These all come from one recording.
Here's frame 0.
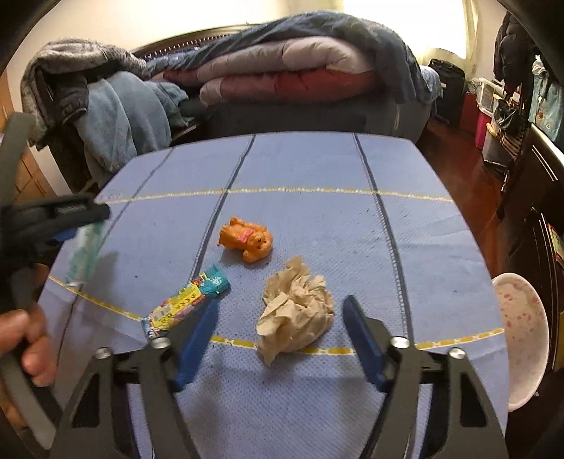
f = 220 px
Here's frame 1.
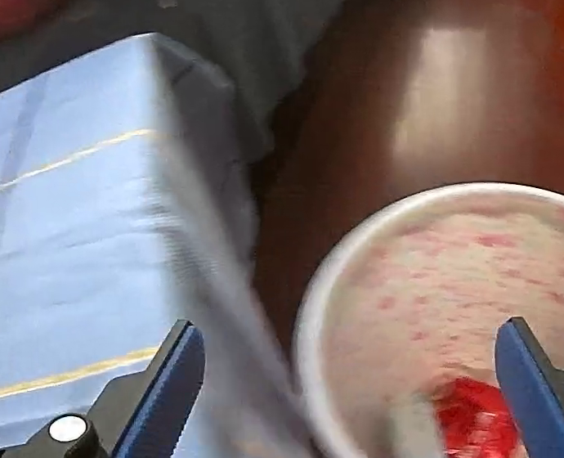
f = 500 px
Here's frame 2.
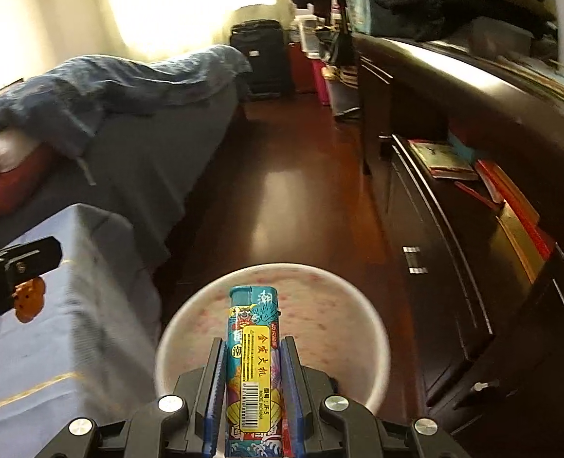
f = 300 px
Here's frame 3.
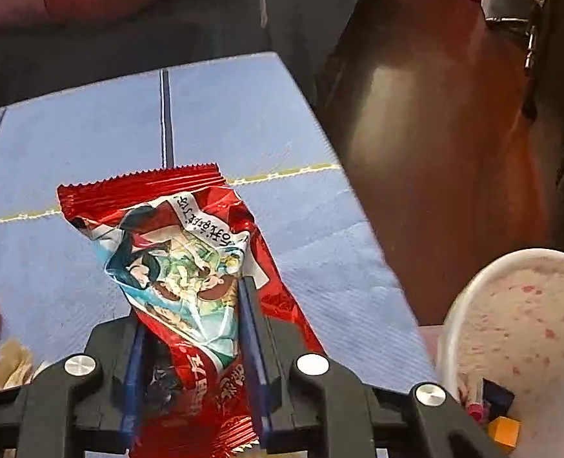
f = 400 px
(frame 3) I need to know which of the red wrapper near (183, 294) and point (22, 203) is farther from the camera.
point (22, 203)

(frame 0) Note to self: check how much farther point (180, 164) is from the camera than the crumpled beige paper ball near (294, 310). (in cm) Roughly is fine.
approx. 20 centimetres

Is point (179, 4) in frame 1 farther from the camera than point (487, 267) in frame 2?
yes

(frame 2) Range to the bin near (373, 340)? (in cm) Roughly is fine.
approx. 25 centimetres

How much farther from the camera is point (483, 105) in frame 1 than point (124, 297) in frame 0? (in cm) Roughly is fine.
86 centimetres

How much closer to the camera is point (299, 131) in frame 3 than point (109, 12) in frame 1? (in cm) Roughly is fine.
22 centimetres

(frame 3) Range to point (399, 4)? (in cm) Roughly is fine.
approx. 167 centimetres

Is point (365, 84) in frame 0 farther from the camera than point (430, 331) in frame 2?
no

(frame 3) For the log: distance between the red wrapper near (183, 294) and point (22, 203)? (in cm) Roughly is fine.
approx. 19 centimetres

